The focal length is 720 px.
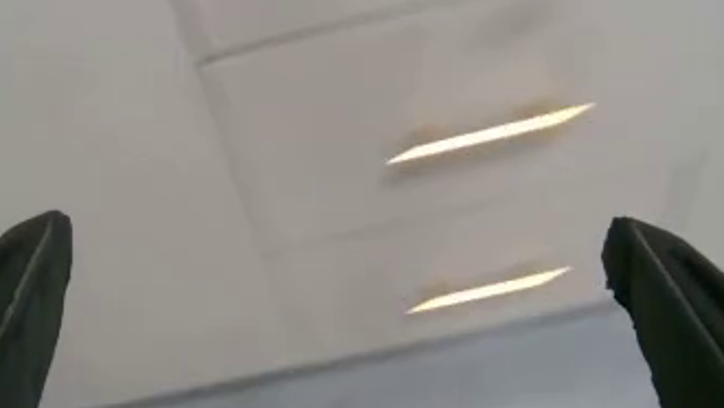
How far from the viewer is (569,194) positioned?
0.71 m

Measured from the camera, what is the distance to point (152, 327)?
0.72m

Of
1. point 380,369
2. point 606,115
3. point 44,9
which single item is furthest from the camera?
point 380,369

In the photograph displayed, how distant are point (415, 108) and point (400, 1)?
0.322ft

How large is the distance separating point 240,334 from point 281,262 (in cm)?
12.3

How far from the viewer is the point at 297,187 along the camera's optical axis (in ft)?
2.06

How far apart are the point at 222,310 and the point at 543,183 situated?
33.8 centimetres

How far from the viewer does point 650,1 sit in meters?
0.58

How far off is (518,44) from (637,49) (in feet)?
0.34

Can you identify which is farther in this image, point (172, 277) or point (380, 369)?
point (380, 369)

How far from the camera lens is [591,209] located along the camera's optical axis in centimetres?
73.5

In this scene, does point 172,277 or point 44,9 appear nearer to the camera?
point 44,9

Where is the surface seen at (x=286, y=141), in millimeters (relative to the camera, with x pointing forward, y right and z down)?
(590, -63, -51)

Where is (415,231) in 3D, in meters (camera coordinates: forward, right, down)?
(0.701, 0.050, 0.027)

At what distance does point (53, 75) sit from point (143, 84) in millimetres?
64

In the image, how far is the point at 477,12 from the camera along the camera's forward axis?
1.796 feet

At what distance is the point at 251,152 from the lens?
59.1 cm

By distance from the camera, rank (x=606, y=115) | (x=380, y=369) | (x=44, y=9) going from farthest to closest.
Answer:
(x=380, y=369) → (x=606, y=115) → (x=44, y=9)

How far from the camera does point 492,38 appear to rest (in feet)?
1.86

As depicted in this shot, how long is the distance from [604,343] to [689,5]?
472 mm

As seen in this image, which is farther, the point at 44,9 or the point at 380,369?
the point at 380,369

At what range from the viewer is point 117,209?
0.60 metres

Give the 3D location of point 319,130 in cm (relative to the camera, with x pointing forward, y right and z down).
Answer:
(59.0, -3.6, -5.9)
